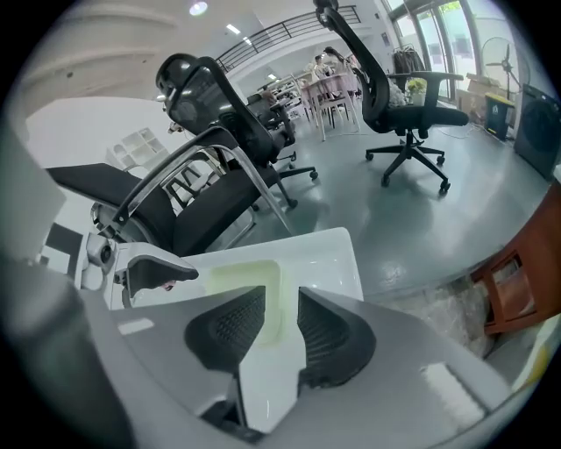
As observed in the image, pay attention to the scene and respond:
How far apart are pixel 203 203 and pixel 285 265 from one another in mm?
521

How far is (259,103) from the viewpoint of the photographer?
2.242 meters

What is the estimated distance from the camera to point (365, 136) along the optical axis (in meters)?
1.228

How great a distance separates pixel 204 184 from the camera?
102.8 centimetres

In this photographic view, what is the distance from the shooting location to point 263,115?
2210 mm

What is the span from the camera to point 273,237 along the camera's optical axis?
85.3 centimetres

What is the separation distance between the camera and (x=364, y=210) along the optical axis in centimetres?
67.0

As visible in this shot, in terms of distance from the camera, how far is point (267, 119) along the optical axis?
2254 millimetres

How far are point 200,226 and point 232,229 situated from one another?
2.289 feet

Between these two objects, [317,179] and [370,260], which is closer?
[370,260]

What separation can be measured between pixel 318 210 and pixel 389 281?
21.65 inches

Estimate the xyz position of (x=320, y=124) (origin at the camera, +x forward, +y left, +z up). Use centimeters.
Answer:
(138.1, -46.0, 118.4)

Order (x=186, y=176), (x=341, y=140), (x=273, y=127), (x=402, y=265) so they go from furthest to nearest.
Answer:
(x=273, y=127) > (x=341, y=140) > (x=186, y=176) > (x=402, y=265)

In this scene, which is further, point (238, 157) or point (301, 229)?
point (301, 229)

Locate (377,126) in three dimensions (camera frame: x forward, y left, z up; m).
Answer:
(0.539, -0.518, 0.519)

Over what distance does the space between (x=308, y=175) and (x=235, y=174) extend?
0.708 meters

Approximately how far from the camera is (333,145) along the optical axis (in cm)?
135.4

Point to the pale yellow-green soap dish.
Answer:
(242,273)
